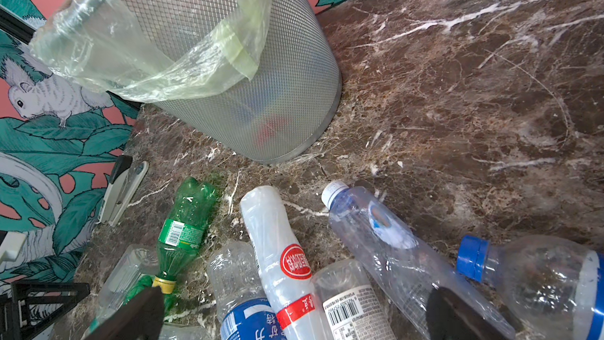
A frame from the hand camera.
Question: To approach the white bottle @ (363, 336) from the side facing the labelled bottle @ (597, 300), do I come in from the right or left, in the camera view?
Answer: Right.

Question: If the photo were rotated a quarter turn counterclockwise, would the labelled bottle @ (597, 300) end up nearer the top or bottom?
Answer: Top.

